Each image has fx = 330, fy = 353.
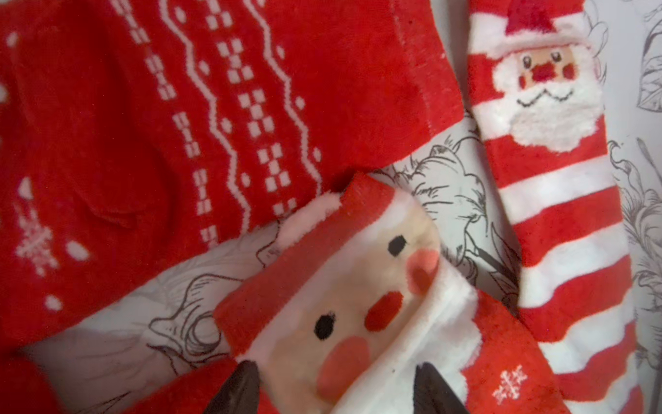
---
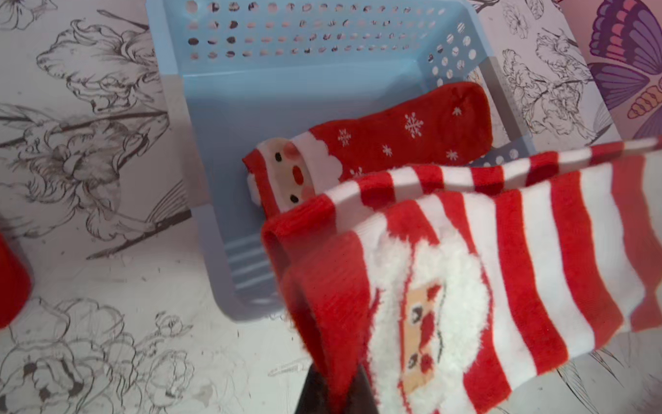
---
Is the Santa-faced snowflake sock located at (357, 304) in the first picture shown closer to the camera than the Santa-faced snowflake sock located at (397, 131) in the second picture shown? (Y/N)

Y

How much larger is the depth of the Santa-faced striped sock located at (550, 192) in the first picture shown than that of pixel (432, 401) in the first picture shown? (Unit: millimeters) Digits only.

58

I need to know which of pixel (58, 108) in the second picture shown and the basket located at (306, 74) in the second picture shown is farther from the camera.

basket located at (306, 74) in the second picture shown

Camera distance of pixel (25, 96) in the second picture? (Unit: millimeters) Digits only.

242

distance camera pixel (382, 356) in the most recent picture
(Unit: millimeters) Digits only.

100

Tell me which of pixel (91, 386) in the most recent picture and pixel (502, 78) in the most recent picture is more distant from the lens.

pixel (502, 78) in the most recent picture

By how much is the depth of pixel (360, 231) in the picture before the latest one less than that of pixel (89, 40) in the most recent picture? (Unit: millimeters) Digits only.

155

